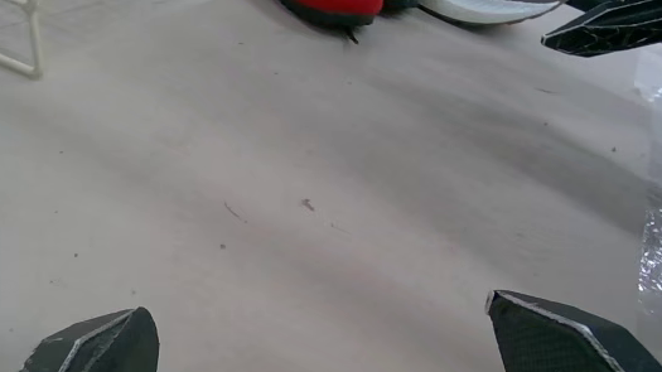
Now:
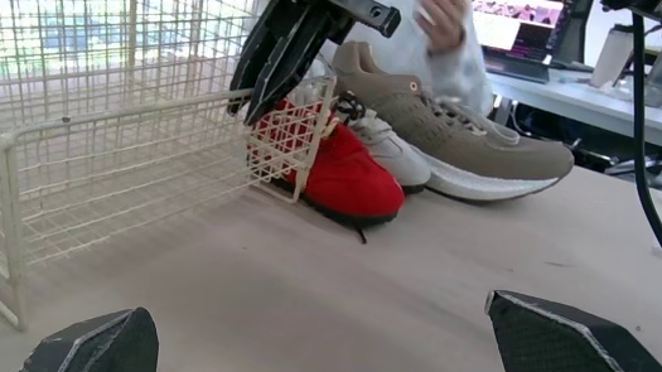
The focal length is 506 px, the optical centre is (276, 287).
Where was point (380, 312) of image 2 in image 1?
[380, 111]
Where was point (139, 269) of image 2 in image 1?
[132, 50]
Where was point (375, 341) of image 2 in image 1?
[376, 134]
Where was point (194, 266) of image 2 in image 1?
[190, 54]
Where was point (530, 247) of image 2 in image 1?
[521, 72]
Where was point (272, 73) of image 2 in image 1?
out of view
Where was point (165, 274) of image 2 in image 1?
[161, 58]
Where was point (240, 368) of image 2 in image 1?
[248, 145]
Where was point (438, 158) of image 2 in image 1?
out of view
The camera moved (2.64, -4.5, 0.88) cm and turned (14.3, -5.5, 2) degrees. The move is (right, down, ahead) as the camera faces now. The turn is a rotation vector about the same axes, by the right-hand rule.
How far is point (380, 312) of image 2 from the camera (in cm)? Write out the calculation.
Same point in image 1: (380, 111)
Lens distortion: small
Without the rotation = (380, 111) rotated by (-14.3, 5.5, -2) degrees = (421, 237)
Parallax in y = 237 − 312 = -75 px
Pixels from centre = 237 − 287 = -50 px
Depth = (focal length × move down − pixels from centre × move ahead) ÷ parallax = (506 × (-4.5) − (-50) × 0.88) ÷ (-75) = (-2277 − (-44)) ÷ (-75) = -2233 ÷ (-75) = 29.8 cm
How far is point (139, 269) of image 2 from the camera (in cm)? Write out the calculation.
Same point in image 1: (132, 50)
Lens distortion: small
Without the rotation = (132, 50) rotated by (-14.3, 5.5, -2) degrees = (187, 198)
Parallax in y = 198 − 269 = -71 px
Pixels from centre = 198 − 287 = -89 px
Depth = (focal length × move down − pixels from centre × move ahead) ÷ parallax = (506 × (-4.5) − (-89) × 0.88) ÷ (-71) = (-2277 − (-78.32)) ÷ (-71) = -2198.68 ÷ (-71) = 31.0 cm
